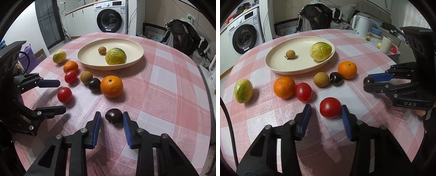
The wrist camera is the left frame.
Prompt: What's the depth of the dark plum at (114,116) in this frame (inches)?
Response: Roughly 4.4 inches.

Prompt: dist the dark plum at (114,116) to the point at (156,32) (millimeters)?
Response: Roughly 1934 millimeters in a straight line.

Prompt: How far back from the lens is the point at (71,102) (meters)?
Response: The camera is 0.155 meters from the point at (71,102).

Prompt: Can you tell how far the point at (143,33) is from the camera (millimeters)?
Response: Approximately 1409 millimeters.

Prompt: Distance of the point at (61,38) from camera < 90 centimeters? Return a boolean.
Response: False

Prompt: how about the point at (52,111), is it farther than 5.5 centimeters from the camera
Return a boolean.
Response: True

